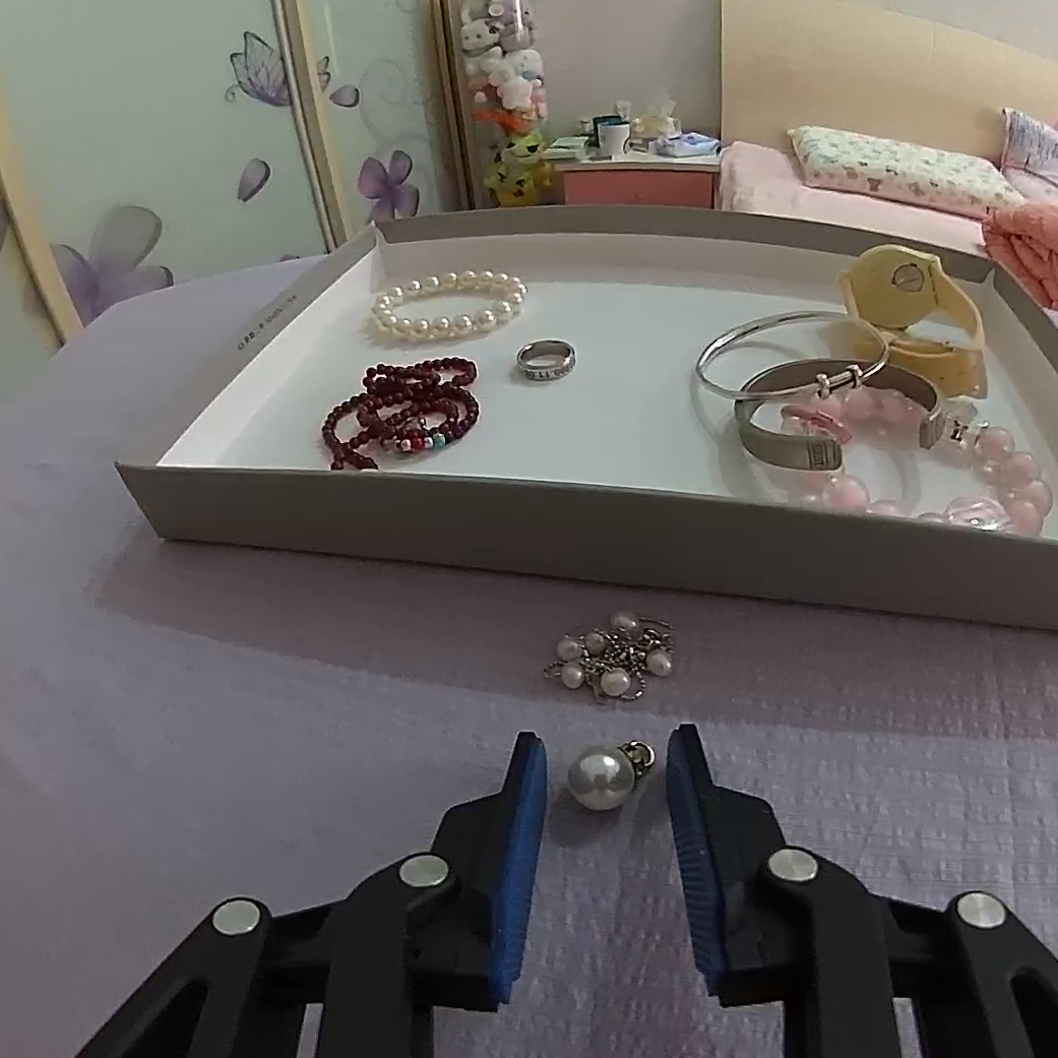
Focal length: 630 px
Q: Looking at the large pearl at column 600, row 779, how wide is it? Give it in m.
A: 0.013 m
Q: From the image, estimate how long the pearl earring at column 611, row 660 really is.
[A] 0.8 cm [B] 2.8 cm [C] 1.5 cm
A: B
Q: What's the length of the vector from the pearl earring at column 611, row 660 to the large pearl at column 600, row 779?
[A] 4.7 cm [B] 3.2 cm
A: B
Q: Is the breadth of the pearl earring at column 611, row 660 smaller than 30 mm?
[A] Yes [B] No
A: A
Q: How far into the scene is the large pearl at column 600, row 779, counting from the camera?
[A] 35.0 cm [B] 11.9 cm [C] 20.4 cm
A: B
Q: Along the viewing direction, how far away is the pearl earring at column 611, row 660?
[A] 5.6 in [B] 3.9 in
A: A
